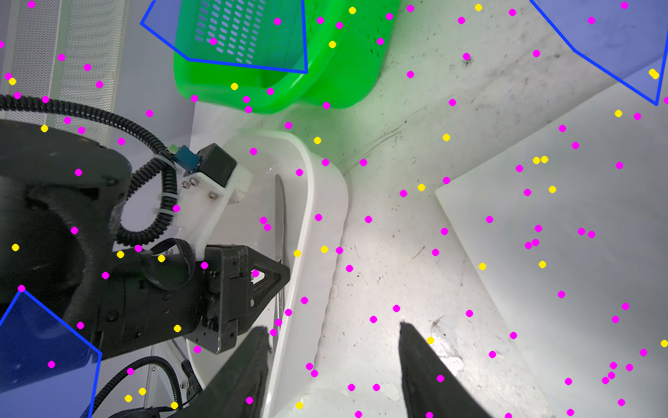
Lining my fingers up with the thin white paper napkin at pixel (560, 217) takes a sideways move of 12.9 cm to the right.
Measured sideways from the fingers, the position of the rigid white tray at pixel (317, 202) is 0.7 cm to the left.
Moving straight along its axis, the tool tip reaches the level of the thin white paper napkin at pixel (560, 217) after 5.0 cm.
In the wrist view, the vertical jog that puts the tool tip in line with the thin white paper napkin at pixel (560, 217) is 2.2 cm up.
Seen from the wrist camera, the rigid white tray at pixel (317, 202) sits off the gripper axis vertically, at 1.3 cm up.
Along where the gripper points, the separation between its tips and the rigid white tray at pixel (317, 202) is 8.7 cm.
